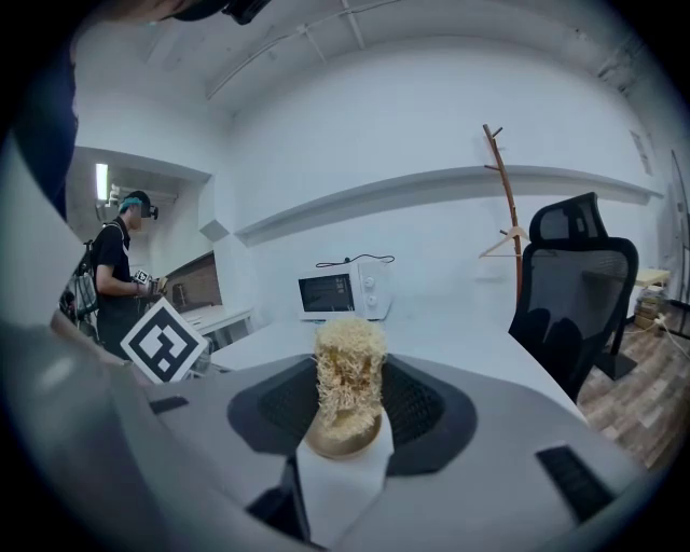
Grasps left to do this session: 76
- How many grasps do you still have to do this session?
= I still have 76 grasps to do this session.
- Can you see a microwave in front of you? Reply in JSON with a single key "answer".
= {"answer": "yes"}
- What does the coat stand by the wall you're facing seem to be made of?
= The coat stand seems to be made of wood.
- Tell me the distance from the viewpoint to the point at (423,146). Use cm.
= 79.3
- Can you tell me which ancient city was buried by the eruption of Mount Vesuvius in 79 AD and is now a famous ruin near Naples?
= Pompeii was buried by the eruption of Mount Vesuvius in 79 AD.
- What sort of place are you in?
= An indoor room with white walls
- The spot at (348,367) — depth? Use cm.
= 9.3
